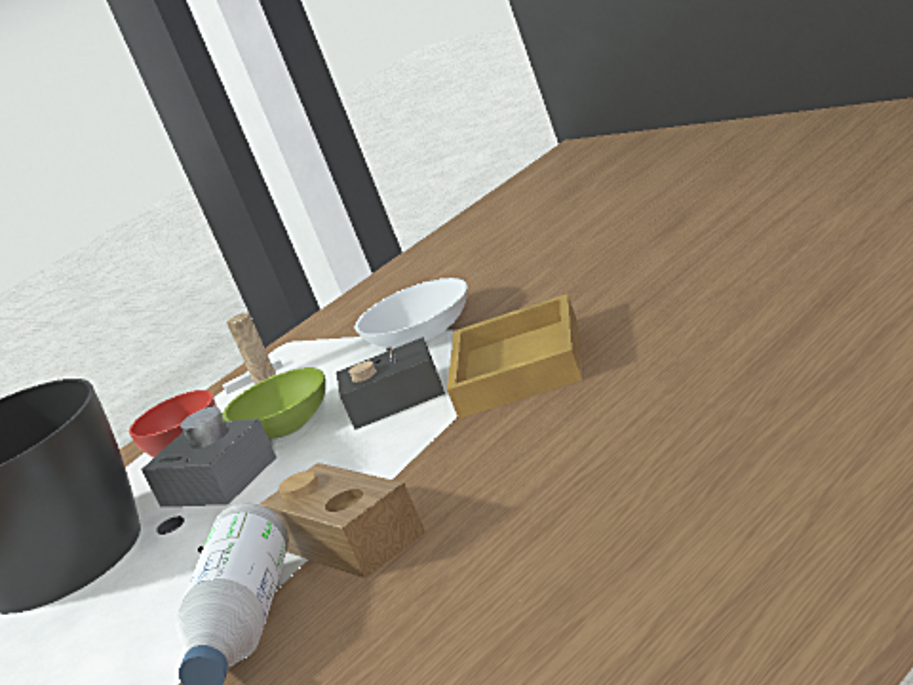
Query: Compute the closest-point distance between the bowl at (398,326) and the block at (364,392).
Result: about 2.0 inches
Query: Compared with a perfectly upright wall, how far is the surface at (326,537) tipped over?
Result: about 0°
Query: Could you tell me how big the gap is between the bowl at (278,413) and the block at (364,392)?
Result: about 0.5 inches
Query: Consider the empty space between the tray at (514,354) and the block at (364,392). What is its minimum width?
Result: about 0.6 inches
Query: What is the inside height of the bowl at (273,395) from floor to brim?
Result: about 1.1 inches
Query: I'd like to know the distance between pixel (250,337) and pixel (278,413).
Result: about 7.0 inches
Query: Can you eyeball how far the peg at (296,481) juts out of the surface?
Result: about 0.3 inches
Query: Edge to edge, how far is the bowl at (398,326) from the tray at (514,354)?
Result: about 2.0 inches
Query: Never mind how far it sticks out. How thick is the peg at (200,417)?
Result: about 1.5 inches
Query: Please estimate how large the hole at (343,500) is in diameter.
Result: about 1.2 inches
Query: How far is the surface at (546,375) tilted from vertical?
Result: about 0°
